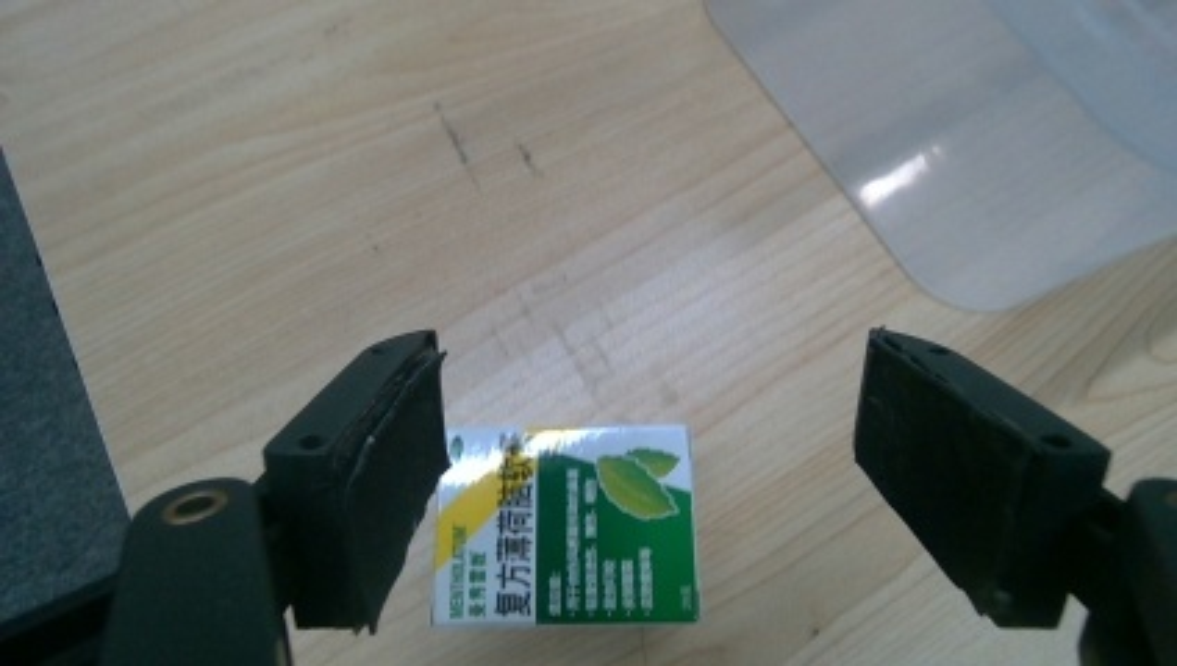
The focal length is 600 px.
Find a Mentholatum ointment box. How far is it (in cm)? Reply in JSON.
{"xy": [564, 511], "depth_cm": 13.7}
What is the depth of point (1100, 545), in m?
0.07
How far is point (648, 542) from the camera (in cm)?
13.5
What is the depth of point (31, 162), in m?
0.22
